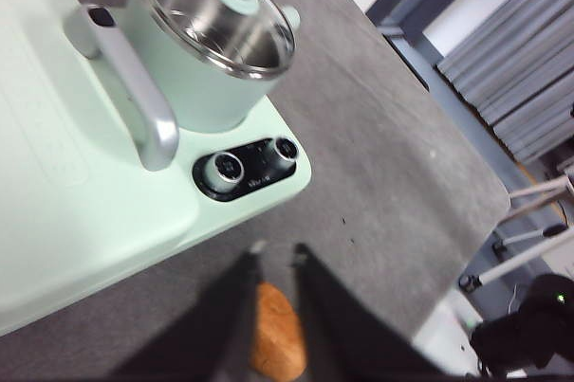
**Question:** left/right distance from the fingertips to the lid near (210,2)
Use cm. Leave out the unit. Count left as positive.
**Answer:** 6.1

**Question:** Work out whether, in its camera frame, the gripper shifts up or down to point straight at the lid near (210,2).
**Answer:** up

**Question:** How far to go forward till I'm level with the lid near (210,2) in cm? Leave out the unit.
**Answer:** 30.0

